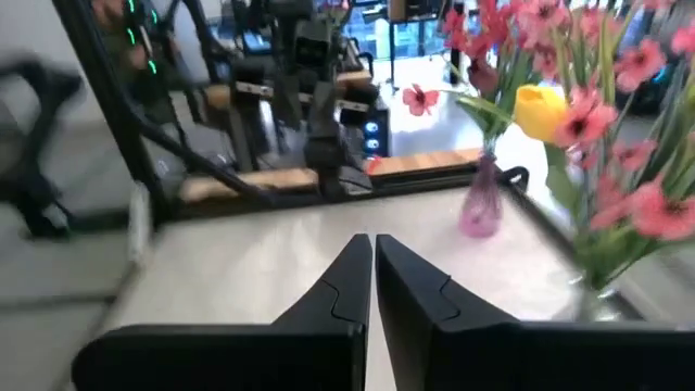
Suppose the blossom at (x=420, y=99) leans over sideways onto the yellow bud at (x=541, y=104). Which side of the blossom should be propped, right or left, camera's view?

right

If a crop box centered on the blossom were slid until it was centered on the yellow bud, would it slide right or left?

right

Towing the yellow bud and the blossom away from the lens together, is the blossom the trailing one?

no

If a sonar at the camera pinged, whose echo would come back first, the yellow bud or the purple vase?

the yellow bud

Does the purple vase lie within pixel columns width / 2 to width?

yes

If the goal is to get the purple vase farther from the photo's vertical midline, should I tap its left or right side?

left

